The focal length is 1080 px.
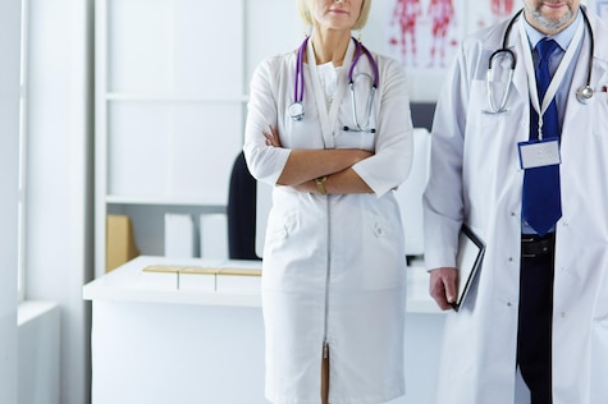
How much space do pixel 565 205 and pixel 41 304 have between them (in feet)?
8.92

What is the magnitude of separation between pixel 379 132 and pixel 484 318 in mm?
552

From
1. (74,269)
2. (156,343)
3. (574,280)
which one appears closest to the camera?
(574,280)

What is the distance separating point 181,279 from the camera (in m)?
3.41

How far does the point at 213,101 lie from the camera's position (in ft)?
15.5

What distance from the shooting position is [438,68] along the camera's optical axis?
4.85 m

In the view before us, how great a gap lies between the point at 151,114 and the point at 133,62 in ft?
0.80

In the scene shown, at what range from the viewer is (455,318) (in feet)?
9.05

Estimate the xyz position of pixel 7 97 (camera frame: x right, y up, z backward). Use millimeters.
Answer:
(-979, 344, -3529)

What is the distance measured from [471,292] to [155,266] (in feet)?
4.10

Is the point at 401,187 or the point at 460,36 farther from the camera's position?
the point at 460,36

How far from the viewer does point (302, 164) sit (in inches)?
106

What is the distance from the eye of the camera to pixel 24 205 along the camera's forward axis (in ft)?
15.3

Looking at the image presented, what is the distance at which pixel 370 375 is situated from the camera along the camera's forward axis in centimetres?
275

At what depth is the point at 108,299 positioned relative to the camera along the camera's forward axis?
3402 mm

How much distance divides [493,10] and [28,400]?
8.59 ft

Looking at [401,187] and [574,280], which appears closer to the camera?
[574,280]

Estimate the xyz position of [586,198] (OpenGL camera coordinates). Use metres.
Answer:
(0.67, 0.01, -2.57)

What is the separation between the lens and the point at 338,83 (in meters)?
2.79

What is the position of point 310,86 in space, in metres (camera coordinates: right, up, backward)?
(0.02, 0.30, -2.79)

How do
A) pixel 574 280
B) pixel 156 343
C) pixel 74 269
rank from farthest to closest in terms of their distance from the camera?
1. pixel 74 269
2. pixel 156 343
3. pixel 574 280

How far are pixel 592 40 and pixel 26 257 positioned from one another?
2873 millimetres

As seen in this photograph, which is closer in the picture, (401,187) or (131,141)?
(401,187)
